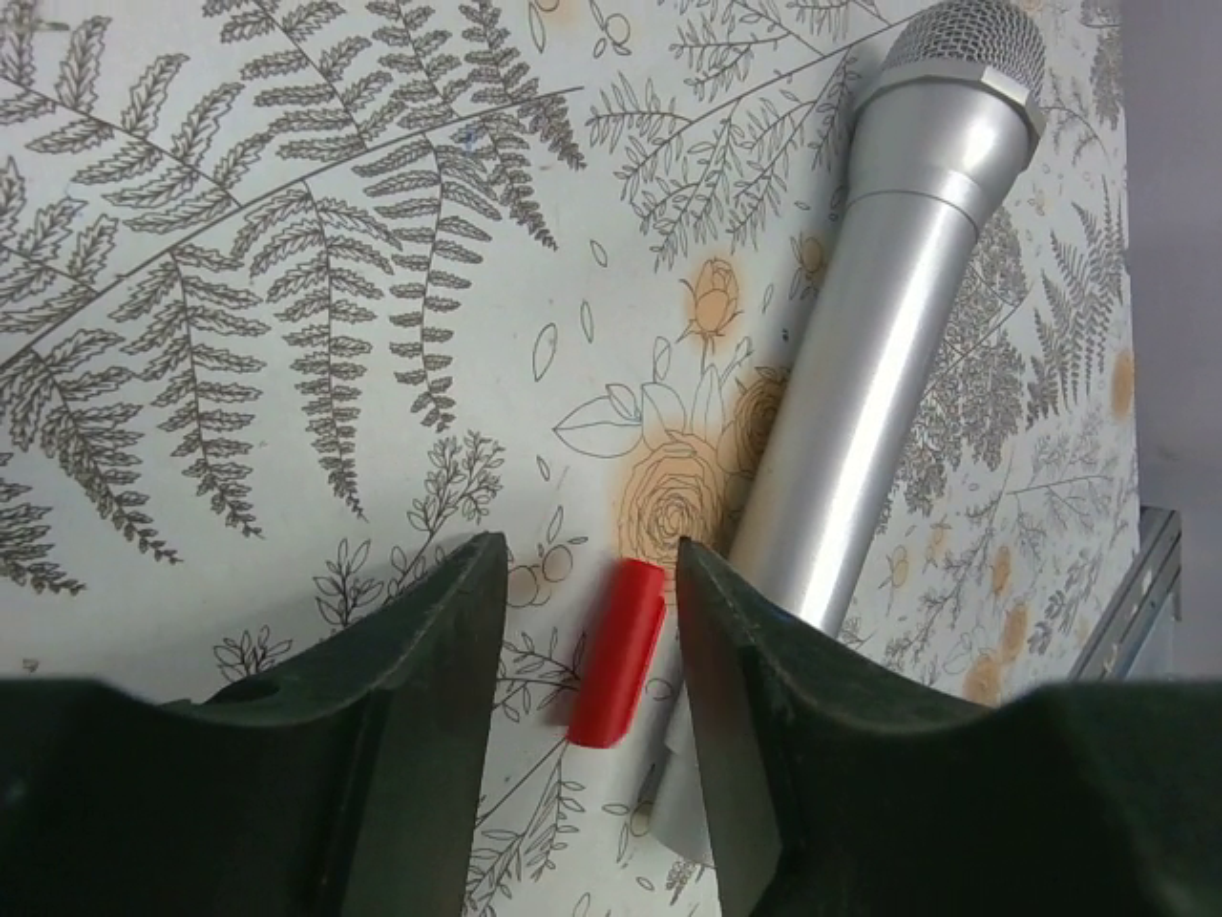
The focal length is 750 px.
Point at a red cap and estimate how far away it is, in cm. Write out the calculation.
Position in the image: (634, 606)
Edges: (595, 747), (646, 565)
Span in the image = sqrt((646 - 595)**2 + (747 - 565)**2) = 189 px
Actual span ~ 4.2 cm
Distance from the camera = focal length * actual span / span in the image = 750 * 4.2 / 189 = 16.7 cm
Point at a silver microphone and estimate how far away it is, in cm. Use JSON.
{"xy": [948, 125], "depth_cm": 18.9}
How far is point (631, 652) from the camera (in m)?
0.169
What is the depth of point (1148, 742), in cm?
3.2
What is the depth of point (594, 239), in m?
0.163
